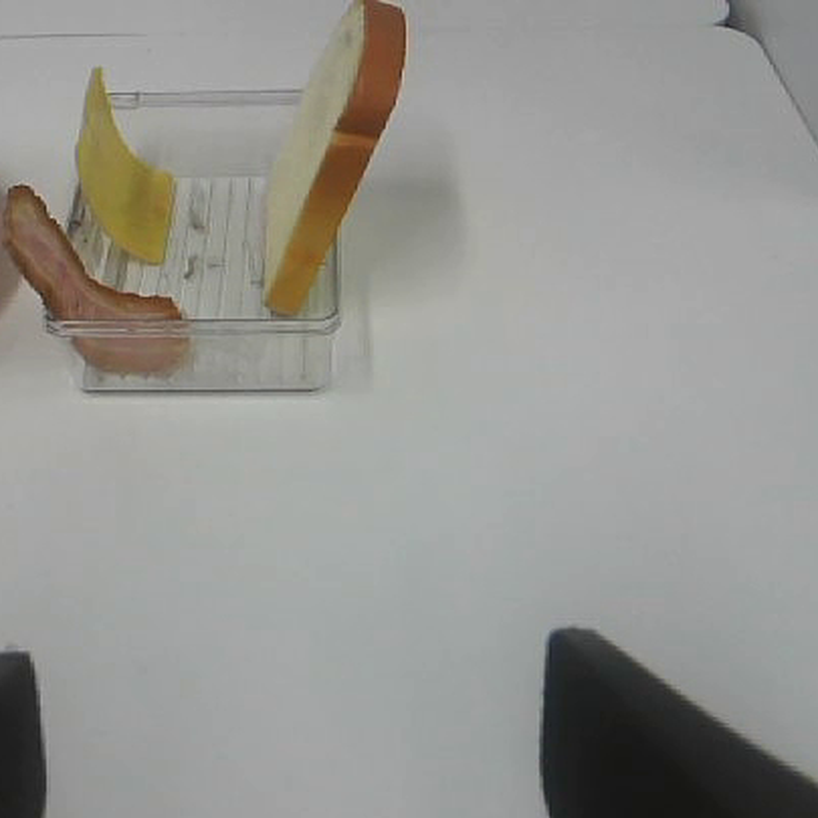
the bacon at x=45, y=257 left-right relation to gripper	left
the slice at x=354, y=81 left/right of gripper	right
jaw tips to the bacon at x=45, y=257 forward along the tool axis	34.1 centimetres
